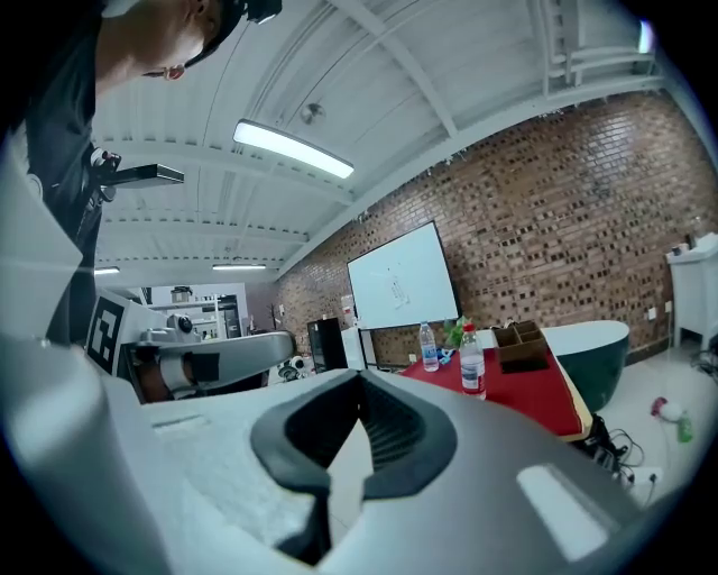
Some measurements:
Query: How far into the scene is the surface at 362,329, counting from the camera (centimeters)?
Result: Looks like 211.6 centimeters.
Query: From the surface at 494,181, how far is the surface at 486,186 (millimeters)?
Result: My estimate is 100 millimeters.
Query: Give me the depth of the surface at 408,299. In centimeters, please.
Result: Maybe 165.2 centimeters.
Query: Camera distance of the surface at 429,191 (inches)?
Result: About 68.5 inches.
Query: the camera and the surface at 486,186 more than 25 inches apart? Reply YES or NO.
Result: YES
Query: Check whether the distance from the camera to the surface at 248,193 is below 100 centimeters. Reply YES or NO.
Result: NO
